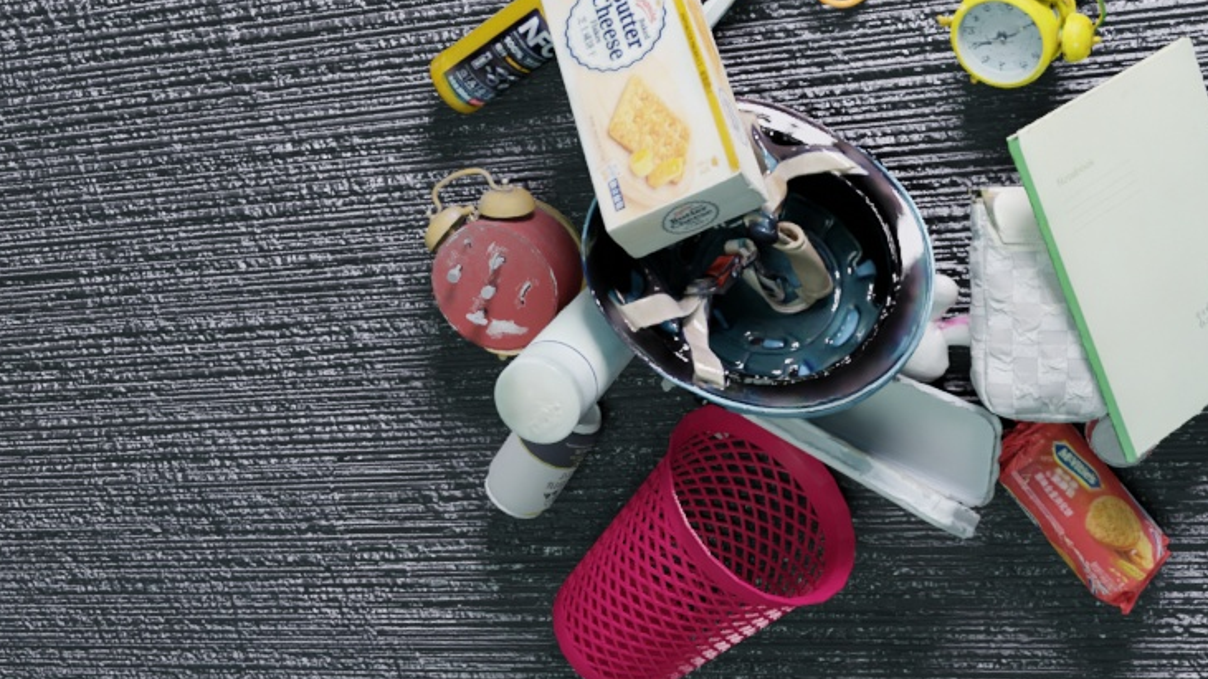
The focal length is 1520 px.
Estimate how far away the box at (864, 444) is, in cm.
120.0
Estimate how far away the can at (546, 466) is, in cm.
131.7
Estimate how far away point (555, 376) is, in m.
1.132
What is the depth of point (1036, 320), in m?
1.059
